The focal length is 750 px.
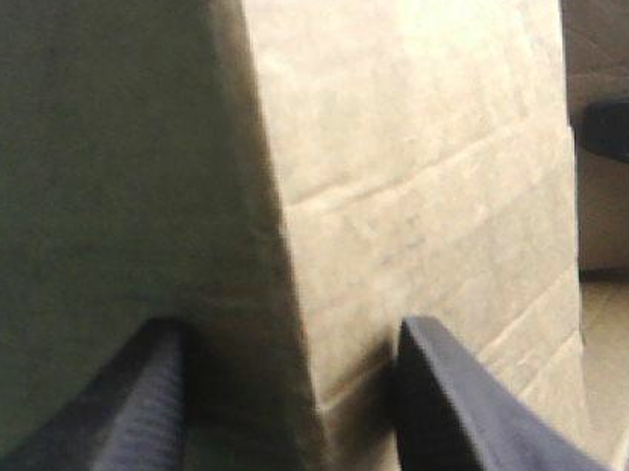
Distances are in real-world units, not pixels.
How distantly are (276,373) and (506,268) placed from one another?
78 mm

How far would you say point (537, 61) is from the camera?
0.598 feet

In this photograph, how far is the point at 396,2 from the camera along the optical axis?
0.13 meters

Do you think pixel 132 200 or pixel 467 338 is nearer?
pixel 132 200

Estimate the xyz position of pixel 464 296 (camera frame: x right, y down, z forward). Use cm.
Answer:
(3.0, 1.2, 15.2)

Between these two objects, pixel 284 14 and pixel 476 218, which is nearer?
pixel 284 14

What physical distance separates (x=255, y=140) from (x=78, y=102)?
0.103ft

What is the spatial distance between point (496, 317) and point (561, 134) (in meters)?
0.06

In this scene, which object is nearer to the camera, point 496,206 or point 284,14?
point 284,14

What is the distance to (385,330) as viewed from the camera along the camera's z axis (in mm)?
127

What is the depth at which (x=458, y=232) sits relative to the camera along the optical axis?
0.489ft

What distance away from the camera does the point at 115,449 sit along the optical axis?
8.1cm

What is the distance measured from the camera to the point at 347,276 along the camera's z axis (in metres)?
0.12

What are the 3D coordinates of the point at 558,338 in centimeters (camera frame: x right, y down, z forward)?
(6.3, 2.6, 20.1)

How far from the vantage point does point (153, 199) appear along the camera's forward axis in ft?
0.36

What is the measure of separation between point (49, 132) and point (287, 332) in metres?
0.05

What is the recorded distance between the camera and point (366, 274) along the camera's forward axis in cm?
12.1

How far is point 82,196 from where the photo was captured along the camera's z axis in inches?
4.64

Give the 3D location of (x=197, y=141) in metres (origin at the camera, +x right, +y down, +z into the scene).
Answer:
(-0.016, -0.013, 0.102)
